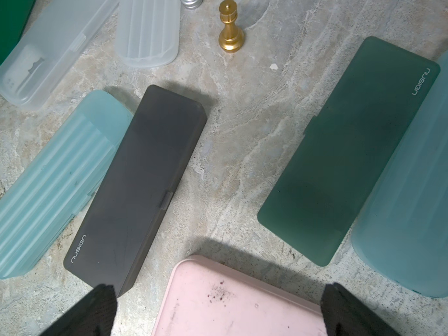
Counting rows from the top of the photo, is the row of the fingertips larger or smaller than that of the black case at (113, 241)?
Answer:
larger
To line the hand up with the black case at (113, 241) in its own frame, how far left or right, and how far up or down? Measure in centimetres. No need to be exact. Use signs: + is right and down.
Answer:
[-10, 6]
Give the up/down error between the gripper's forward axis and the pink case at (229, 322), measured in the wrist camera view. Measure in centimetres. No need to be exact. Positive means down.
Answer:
9
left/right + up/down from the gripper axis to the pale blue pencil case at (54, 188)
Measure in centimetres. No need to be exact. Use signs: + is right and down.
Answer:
[-18, 4]
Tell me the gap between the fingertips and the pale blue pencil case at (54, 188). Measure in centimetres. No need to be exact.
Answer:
24
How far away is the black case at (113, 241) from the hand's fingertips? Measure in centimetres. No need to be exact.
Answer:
15
